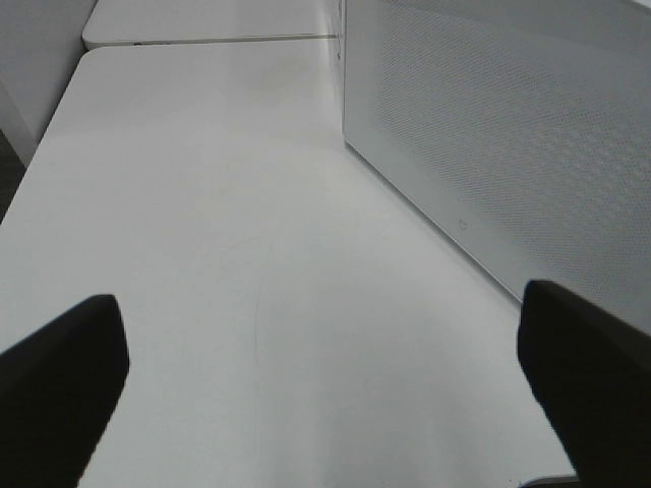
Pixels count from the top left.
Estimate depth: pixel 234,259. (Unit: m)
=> 0.457 m
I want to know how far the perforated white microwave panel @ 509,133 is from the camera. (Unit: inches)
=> 13.4 in
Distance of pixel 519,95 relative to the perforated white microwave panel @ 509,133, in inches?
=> 1.2 in
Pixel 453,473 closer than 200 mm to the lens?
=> no
